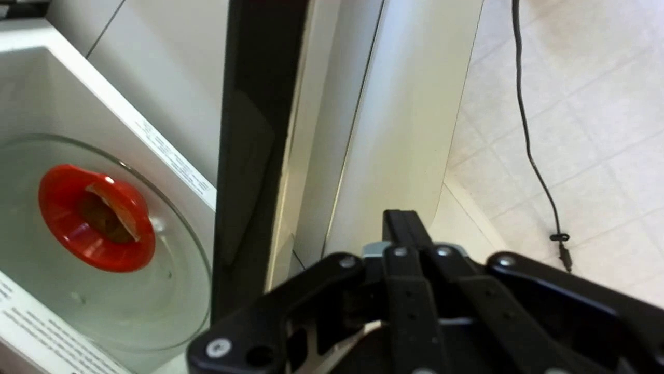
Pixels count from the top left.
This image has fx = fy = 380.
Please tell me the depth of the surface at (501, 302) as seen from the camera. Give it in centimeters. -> 9.4 centimeters
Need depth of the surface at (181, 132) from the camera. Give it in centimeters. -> 53.4 centimeters
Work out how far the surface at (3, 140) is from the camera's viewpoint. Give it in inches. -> 19.2 inches
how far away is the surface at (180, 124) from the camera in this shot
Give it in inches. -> 20.8 inches
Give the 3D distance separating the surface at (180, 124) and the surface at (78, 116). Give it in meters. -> 0.117 meters
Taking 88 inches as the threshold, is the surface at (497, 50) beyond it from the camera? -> no
